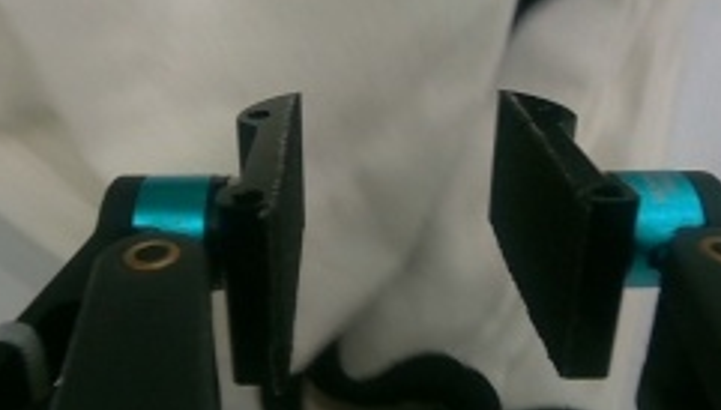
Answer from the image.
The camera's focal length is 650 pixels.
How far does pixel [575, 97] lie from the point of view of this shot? 0.160 meters, roughly.
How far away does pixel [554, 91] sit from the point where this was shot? Depth: 0.161 meters.
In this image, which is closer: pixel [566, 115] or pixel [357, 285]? Pixel [566, 115] is nearer.
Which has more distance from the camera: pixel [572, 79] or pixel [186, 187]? It would be pixel [572, 79].
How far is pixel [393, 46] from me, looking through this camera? The camera is 0.164 meters from pixel [393, 46].
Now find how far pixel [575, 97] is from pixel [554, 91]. The distance is about 0.005 meters.
